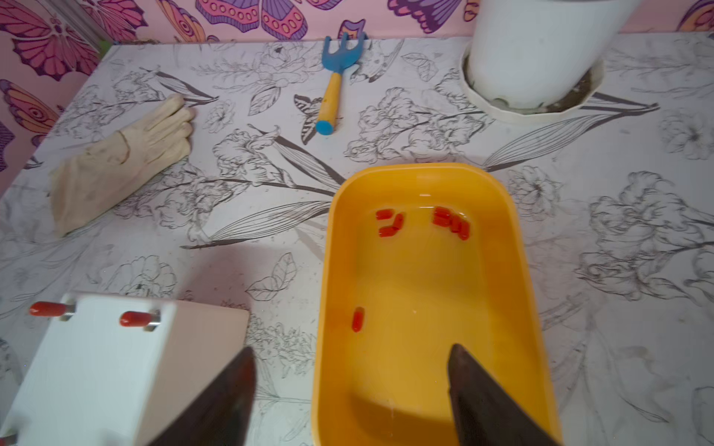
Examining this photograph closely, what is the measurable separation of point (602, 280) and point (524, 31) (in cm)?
23.8

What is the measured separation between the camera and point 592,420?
0.680ft

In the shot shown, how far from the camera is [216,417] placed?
68 millimetres

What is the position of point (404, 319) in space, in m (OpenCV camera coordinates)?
(0.056, 0.095, 0.255)

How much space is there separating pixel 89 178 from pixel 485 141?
1.954 ft

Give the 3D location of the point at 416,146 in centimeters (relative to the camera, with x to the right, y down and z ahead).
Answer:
(8.8, -8.8, 33.2)

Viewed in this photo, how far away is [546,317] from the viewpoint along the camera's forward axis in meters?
0.239

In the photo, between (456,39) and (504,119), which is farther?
(456,39)

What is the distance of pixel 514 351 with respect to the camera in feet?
0.667

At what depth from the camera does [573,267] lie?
251mm

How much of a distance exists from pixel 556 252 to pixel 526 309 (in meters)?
0.110

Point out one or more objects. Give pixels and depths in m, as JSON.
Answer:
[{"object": "screws", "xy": [137, 320], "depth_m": 0.170}, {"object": "white box", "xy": [96, 367], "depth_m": 0.178}, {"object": "yellow tray", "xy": [417, 168], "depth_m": 0.245}]

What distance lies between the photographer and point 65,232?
0.367 metres

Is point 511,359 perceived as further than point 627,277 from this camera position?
No

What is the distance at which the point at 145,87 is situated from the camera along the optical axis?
47.8 centimetres

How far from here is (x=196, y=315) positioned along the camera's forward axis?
203mm

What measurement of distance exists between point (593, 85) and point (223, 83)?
21.31 inches

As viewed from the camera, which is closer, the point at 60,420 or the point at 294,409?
the point at 60,420
